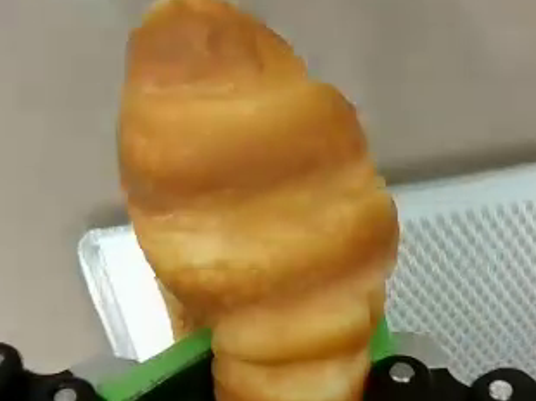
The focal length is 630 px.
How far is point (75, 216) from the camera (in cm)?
31.3
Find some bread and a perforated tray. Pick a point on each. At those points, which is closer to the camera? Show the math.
Bread: pixel (261, 206), depth ≈ 10.0 cm
Perforated tray: pixel (510, 249), depth ≈ 32.6 cm
Compare the depths: 10.0 < 32.6
Closer to the camera: bread
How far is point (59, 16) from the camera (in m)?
0.275
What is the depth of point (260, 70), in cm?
10.2
